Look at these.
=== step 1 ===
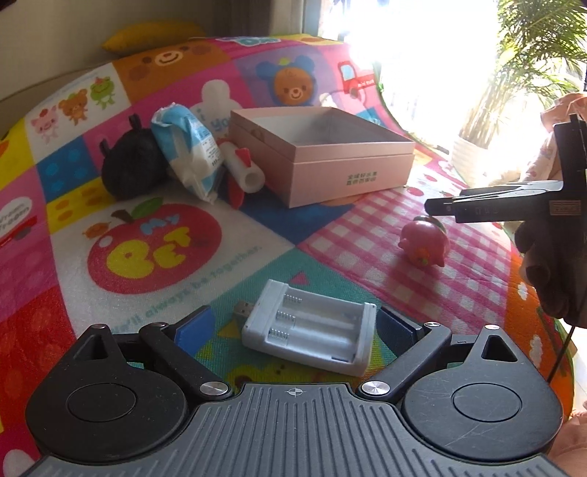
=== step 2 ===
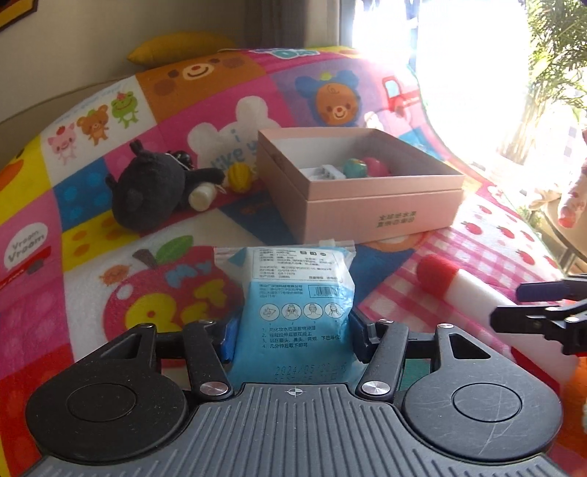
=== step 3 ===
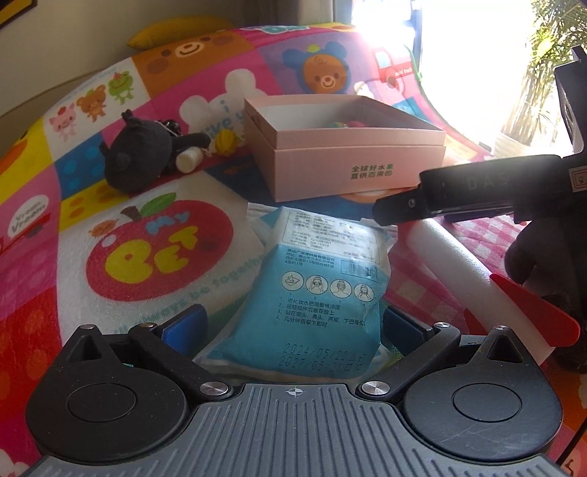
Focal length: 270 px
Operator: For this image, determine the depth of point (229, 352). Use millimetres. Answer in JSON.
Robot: {"estimate_mm": 99}
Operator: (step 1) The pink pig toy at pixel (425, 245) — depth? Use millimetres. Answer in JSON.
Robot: {"estimate_mm": 219}
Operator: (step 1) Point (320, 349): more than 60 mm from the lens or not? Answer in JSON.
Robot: {"estimate": true}
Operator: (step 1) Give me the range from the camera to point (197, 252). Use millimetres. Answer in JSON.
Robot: {"estimate_mm": 224}
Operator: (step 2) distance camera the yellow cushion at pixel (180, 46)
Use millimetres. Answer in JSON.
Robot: {"estimate_mm": 704}
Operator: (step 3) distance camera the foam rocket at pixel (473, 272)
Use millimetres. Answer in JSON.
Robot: {"estimate_mm": 147}
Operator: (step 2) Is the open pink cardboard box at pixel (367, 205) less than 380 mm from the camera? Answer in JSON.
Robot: {"estimate": true}
